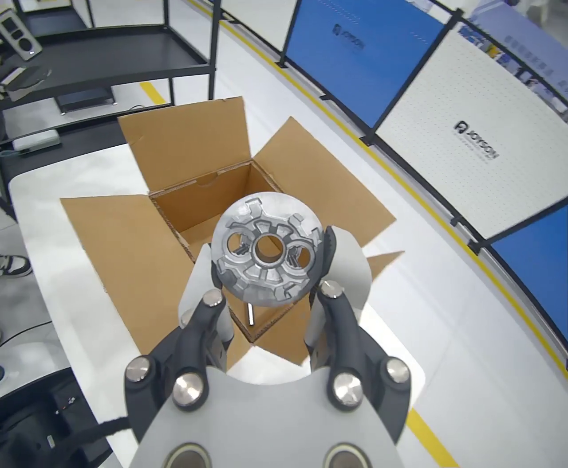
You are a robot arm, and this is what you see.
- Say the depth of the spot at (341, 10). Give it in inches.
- Close to 68.2 inches.
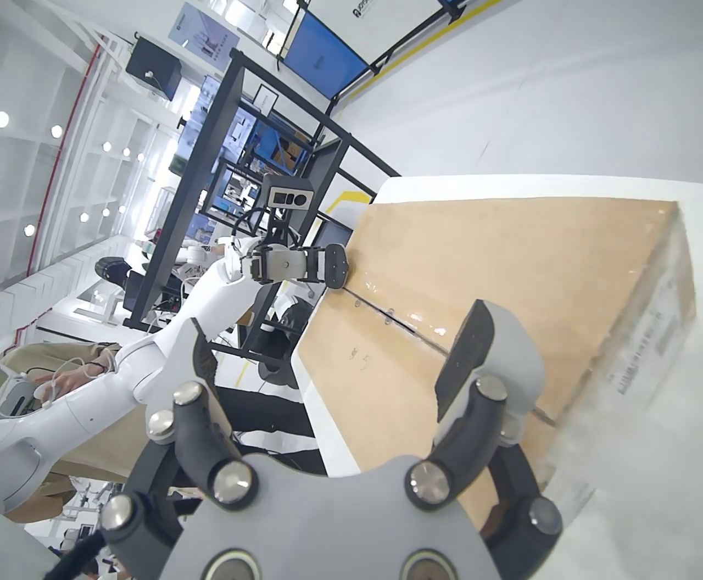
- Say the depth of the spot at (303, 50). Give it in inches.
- Close to 101.3 inches.
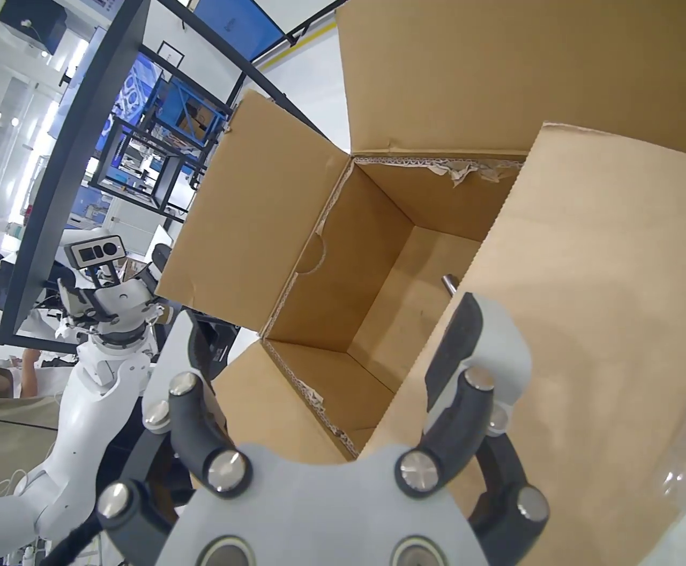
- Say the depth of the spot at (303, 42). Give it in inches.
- Close to 93.8 inches.
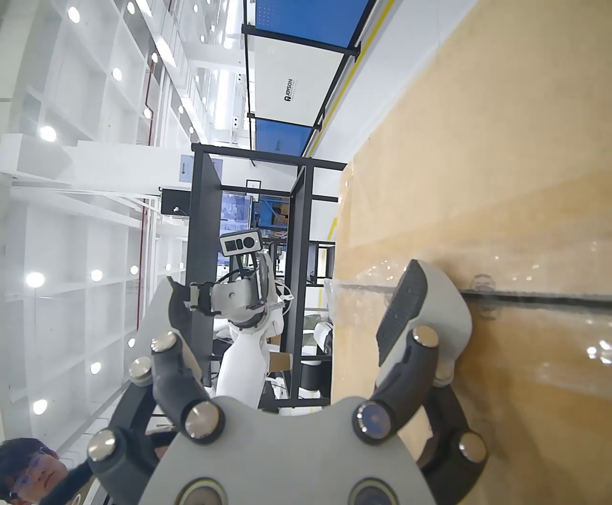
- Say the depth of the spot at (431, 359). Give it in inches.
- Close to 2.7 inches.
